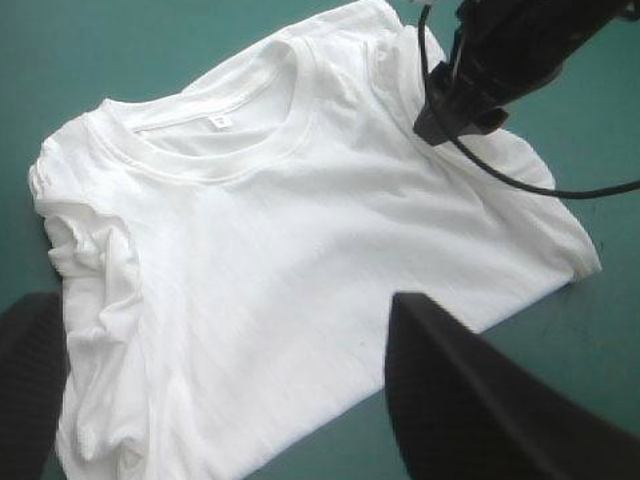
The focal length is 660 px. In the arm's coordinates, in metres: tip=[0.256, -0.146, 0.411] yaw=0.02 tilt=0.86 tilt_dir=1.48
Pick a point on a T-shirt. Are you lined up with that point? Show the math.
T-shirt: at (239, 221)
Spot straight below the gripper: (167, 468)
Error right in the image ≈ 0.052 m
Error up in the image ≈ 0.166 m
Image right, in the arm's axes = (cos(yaw), sin(yaw)) = (cos(0.02), sin(0.02)) = (1.000, 0.020)
Image up, in the arm's axes = (-sin(yaw), cos(yaw)) = (-0.020, 1.000)
Move = error right × image right + error up × image up = 0.052 × (1.000, 0.020) + 0.166 × (-0.020, 1.000) = (0.049, 0.167) m
Goal = tip + move = (0.256, -0.146) + (0.049, 0.167) = (0.305, 0.021) m
Length of the move = √(0.049² + 0.167²) = 0.174 m
Lined up (within 0.02 m)? 0.174 ≥ 0.02, so no
